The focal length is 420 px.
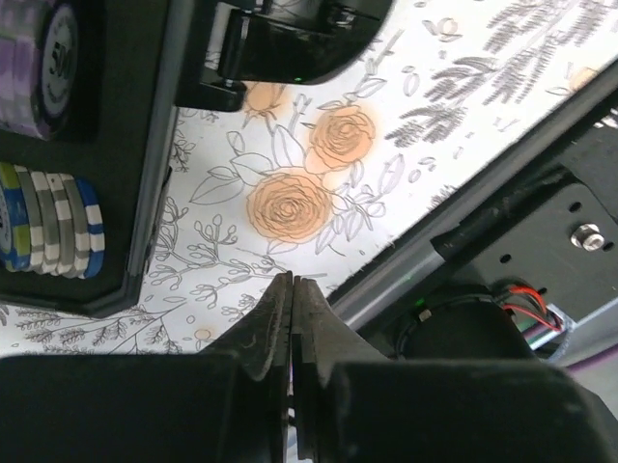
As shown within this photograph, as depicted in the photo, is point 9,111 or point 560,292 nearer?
point 9,111

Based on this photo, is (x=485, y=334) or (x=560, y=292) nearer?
(x=485, y=334)

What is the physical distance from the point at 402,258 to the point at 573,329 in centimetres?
14.2

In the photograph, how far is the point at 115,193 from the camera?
0.413 ft

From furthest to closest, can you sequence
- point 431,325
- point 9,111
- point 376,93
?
point 431,325, point 376,93, point 9,111

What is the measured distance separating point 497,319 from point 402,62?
136mm

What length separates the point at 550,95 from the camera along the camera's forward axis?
17.7cm

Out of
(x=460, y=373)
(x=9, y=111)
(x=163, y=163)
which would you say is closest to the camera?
(x=460, y=373)

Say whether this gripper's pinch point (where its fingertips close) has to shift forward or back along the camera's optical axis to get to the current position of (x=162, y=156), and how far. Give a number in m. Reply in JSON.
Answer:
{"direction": "back", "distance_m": 0.028}

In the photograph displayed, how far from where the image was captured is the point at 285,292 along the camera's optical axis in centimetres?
12.1

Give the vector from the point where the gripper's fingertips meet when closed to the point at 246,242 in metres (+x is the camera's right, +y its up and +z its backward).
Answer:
(-0.027, 0.015, -0.054)

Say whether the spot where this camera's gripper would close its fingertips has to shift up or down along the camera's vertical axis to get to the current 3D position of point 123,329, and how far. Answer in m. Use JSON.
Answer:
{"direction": "down", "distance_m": 0.034}

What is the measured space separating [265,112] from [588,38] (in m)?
0.132

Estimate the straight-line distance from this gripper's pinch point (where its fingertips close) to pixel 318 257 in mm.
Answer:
66

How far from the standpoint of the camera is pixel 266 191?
18.8 cm

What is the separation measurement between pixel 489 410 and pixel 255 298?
0.200 metres

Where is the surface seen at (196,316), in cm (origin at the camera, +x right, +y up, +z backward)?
(-6.2, -4.7, -22.9)

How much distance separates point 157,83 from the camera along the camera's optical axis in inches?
4.29

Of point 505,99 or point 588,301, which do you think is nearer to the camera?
point 505,99

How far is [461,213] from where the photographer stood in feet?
0.690

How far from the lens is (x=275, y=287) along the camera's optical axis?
0.414 ft

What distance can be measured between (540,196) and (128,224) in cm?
18.8

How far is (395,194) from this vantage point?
0.646 feet

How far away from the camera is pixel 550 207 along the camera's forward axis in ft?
0.671

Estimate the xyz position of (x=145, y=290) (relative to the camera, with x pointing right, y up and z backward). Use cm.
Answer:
(-8.5, -3.1, -21.4)

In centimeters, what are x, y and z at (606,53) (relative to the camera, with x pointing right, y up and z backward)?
(12.2, 7.3, -17.0)

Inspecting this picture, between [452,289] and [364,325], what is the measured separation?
55 mm
